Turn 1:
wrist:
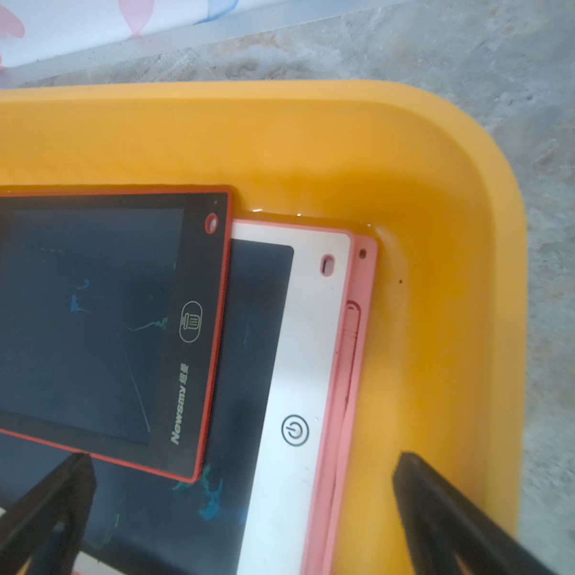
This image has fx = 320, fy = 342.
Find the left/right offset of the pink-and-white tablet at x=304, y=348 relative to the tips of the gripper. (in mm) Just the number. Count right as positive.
24

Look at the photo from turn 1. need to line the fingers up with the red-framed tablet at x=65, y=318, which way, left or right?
left

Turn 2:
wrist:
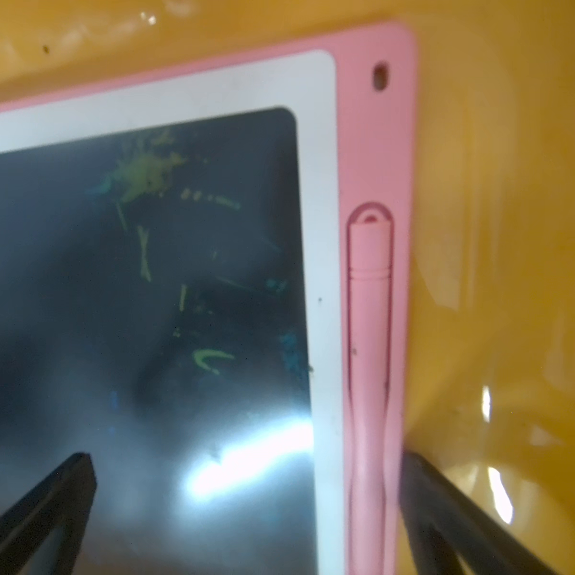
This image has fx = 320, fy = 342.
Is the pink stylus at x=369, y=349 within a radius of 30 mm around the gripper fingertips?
No

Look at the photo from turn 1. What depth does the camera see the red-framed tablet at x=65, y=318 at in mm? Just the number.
183

